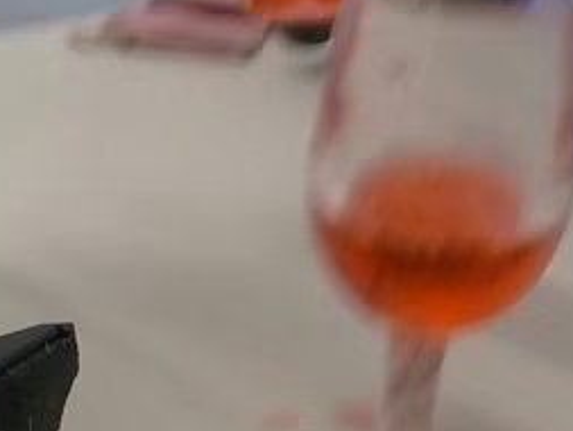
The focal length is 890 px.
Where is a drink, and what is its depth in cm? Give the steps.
Location: (426, 243)
Endpoints: (364, 304), (501, 175)
Apparent span = √((501 − 364)² + (304 − 175)²) = 188 px
True span ≈ 5.2 cm
Depth = focal length × true span / apparent span = 890 × 5.2 / 188 = 24.6 cm
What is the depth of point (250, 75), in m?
0.76
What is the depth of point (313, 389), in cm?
36.3
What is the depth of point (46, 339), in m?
0.09
